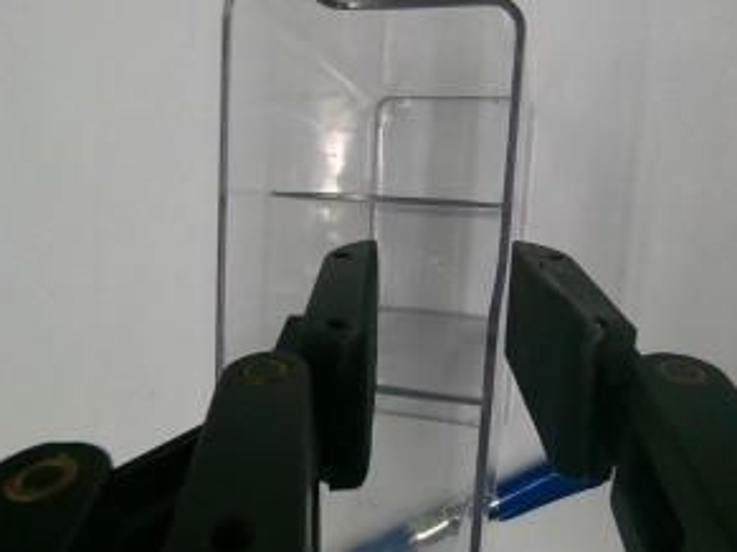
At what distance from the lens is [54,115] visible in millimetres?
261

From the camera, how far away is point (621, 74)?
18.6 cm

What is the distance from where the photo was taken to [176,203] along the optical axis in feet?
0.81

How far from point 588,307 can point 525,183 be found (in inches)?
4.99

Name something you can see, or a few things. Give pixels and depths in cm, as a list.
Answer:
- pen (530, 495): 20.1 cm
- organiser (363, 132): 21.7 cm

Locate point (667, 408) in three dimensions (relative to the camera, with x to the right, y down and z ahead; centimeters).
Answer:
(3.7, 1.6, 6.4)

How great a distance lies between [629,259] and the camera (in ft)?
0.63

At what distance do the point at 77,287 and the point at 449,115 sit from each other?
0.19 meters

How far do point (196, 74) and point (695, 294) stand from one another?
0.703 ft

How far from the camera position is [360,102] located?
0.22 metres

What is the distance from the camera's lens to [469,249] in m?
0.21

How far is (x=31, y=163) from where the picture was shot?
0.27 metres

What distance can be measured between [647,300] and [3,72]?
29.8 centimetres

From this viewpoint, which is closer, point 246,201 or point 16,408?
point 246,201

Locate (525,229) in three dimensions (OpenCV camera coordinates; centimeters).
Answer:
(5.9, -1.7, 20.1)

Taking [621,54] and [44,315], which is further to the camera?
[44,315]

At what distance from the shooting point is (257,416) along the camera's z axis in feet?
0.22

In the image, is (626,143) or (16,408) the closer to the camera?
(626,143)
